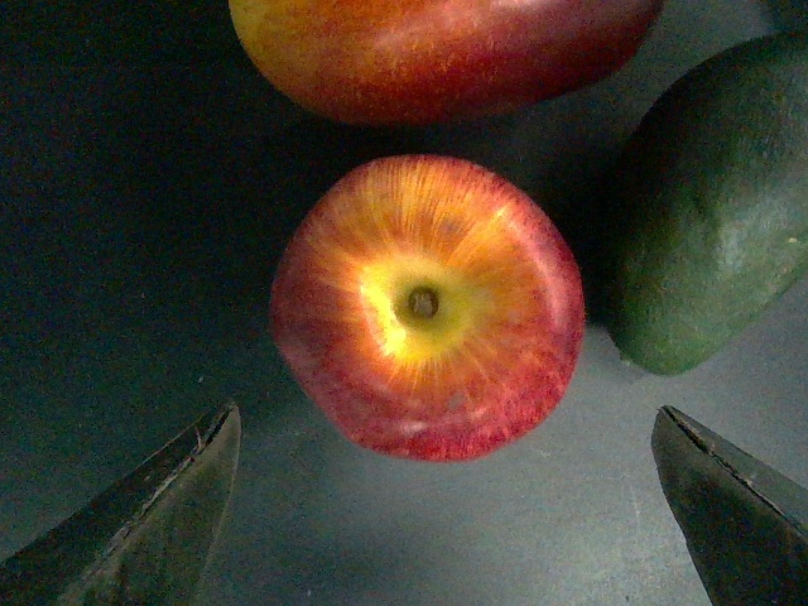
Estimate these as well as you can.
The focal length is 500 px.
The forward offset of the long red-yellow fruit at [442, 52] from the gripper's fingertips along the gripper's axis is 2 inches.
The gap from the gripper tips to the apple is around 1 inch.
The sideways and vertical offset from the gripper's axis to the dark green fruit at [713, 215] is 3 inches right and 1 inch up.
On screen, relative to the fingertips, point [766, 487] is lower.
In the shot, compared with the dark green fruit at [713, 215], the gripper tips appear lower.
